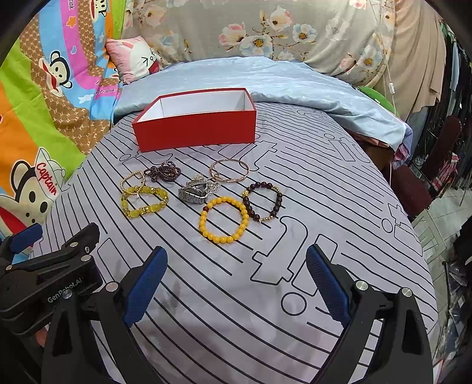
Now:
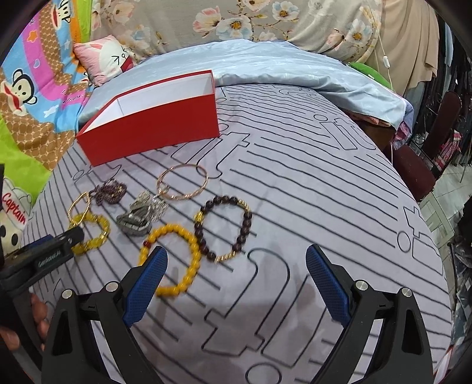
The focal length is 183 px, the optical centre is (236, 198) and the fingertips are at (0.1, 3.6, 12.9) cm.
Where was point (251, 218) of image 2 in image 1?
[282, 197]
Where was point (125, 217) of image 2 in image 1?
[188, 189]
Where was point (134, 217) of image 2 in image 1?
[196, 189]
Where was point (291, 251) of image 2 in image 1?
[308, 219]
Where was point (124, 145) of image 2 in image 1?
[173, 139]
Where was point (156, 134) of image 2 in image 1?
[201, 134]
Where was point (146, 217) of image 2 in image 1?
[205, 190]
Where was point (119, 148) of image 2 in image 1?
[168, 141]
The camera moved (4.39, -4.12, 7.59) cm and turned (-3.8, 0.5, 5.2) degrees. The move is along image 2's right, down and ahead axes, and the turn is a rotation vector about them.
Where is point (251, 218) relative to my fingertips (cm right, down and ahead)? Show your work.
Same point in image 1: (282, 197)
Lens distortion: small
With the camera's turn undone = (282, 197) rotated by (3.8, -0.5, -5.2) degrees = (280, 181)
Shift in y = 181 − 218 = -37 px
Pixels from centre = 181 − 198 = -17 px
Depth = (focal length × move down − pixels from centre × move ahead) / shift = (183 × (-4.12) − (-17) × 7.59) / (-37) = (-753.96 − (-129.03)) / (-37) = -624.93 / (-37) = 16.9 cm
Right of the camera = (x − centre x) × depth / focal length = (251 − 236) × 16.9 / 183 = 1.4 cm
Down from the camera = (y − centre y) × depth / focal length = (218 − 198) × 16.9 / 183 = 1.8 cm
From the fingertips = (right, down, depth) − fingertips = (1.4, 1.8, 16.9) − (0.1, 3.6, 12.9) = (1.3, -1.8, 4.0) cm
Between the fingers? no
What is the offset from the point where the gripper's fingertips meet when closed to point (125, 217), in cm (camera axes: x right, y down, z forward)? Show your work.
Same point in image 1: (188, 189)
Lens distortion: too large to triangulate
Estimated depth ≈ 15.6 cm
Right of the camera ≈ -11.0 cm
Down from the camera ≈ 1.9 cm
From the fingertips = (right, down, depth) − fingertips = (-11.0, 1.9, 15.6) − (0.1, 3.6, 12.9) = (-11.1, -1.7, 2.7) cm
Between the fingers? no
